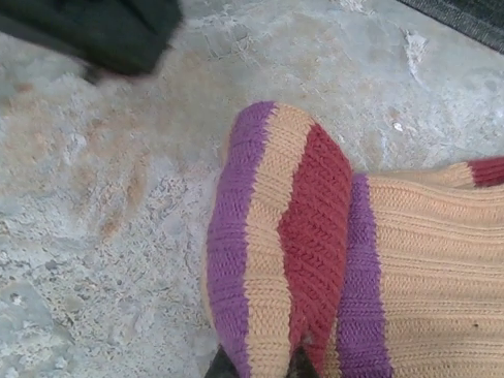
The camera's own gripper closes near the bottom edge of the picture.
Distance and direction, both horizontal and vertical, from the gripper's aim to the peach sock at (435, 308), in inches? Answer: Shift 1.8 inches to the right and 0.2 inches up.
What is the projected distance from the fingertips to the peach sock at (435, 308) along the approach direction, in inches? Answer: Approximately 0.6 inches.
